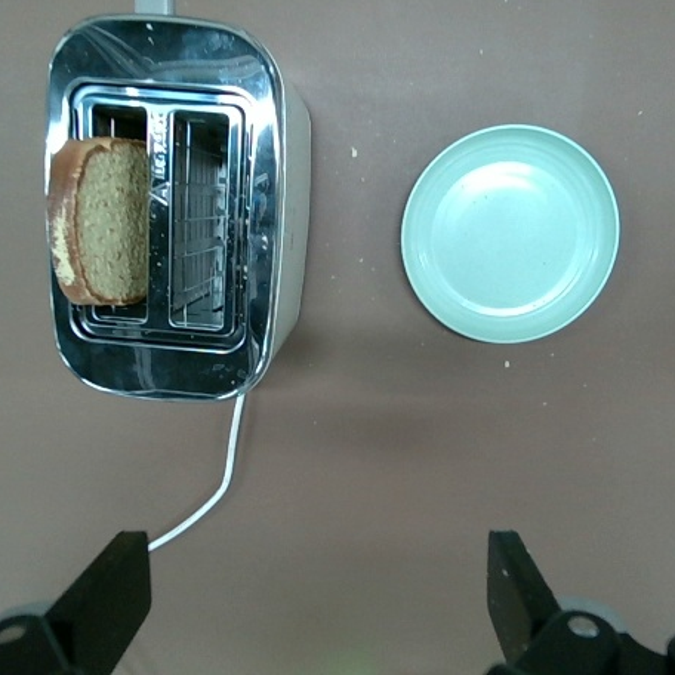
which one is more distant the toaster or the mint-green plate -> the mint-green plate
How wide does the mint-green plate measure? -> 20.0 cm
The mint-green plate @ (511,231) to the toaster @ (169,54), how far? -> 33.2 cm
